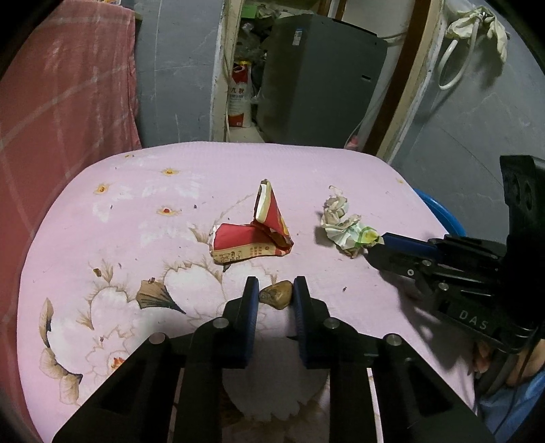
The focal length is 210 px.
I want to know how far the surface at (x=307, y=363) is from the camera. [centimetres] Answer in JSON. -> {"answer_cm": 6.4}
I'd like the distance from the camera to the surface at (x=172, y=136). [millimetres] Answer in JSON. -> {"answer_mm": 520}
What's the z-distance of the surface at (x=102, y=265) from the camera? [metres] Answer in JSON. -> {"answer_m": 0.102}
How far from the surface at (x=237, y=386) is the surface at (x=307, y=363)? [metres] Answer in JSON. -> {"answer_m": 0.043}
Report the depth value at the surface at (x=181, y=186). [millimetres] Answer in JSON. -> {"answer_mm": 165}
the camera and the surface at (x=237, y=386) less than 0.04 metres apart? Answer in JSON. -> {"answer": false}
